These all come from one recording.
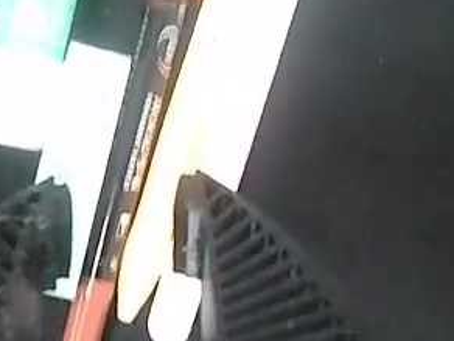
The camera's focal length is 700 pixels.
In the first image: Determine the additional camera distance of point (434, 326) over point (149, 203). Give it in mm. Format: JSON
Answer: {"result_mm": 27}
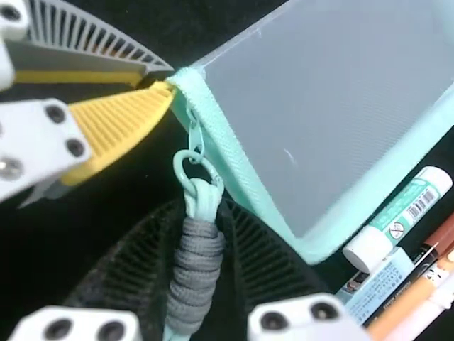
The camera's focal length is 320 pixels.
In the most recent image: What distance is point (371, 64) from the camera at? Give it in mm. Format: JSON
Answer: {"result_mm": 218}
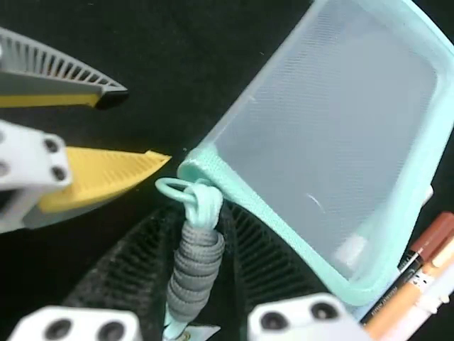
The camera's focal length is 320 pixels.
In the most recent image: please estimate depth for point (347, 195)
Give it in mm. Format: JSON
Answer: {"result_mm": 218}
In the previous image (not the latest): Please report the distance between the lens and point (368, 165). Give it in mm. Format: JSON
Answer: {"result_mm": 207}
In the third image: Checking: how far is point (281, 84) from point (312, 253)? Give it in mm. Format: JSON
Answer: {"result_mm": 116}
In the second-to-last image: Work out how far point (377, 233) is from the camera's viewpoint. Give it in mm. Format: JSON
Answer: {"result_mm": 187}
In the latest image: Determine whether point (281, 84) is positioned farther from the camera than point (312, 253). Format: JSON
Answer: {"result": true}
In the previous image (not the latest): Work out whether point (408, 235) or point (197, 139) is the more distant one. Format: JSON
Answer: {"result": "point (408, 235)"}
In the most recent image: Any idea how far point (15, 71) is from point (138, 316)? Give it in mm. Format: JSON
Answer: {"result_mm": 101}
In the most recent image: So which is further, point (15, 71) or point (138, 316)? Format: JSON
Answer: {"result": "point (15, 71)"}
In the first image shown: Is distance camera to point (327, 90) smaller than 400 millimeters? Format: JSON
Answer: {"result": true}
